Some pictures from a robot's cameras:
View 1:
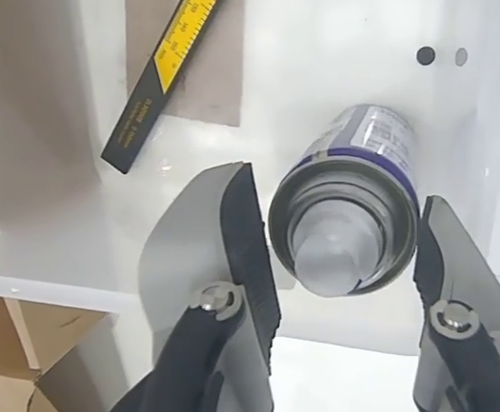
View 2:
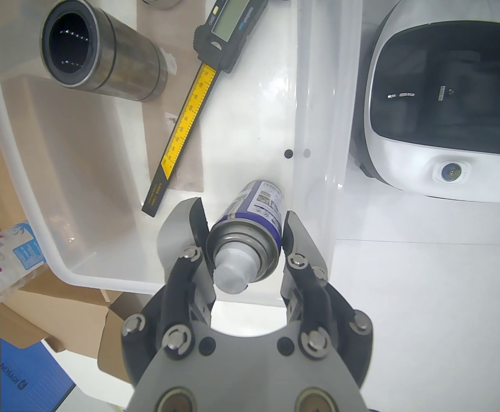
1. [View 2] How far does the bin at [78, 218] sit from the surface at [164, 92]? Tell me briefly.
Roughly 13.5 cm in a straight line.
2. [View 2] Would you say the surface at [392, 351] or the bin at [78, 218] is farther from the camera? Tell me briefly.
The surface at [392, 351], I'd say.
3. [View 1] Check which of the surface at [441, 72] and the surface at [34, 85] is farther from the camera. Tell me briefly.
The surface at [34, 85], by depth.
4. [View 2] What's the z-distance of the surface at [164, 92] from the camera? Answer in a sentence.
The depth is 16.5 cm.
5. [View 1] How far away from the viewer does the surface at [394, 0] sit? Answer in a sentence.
It's about 18.3 cm away.
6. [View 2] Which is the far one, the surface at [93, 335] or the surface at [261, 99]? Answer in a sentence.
It would be the surface at [93, 335].
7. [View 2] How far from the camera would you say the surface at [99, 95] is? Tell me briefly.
Roughly 16.9 cm.
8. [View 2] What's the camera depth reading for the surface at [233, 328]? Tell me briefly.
Approximately 27.2 cm.
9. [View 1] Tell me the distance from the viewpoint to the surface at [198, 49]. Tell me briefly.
Close to 22.0 cm.
